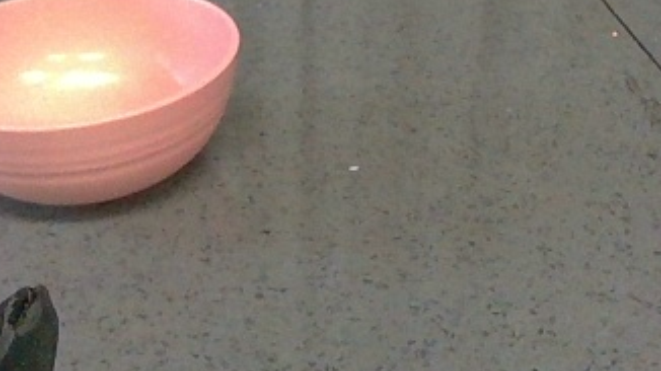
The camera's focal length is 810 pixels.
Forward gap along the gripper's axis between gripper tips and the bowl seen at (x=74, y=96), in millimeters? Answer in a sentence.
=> The forward offset of the bowl seen at (x=74, y=96) from the gripper's fingertips along the gripper's axis is 266mm.
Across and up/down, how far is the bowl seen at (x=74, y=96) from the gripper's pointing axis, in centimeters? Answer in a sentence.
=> The in-plane displacement from the gripper axis to the bowl seen at (x=74, y=96) amounts to 11.4cm left and 11.4cm down.
